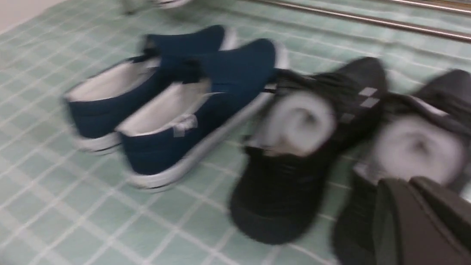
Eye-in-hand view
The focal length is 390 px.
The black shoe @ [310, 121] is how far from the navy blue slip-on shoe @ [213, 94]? 11.8 cm
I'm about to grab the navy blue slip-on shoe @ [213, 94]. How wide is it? 8.9 cm
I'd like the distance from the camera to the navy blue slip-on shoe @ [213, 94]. 43.9 cm
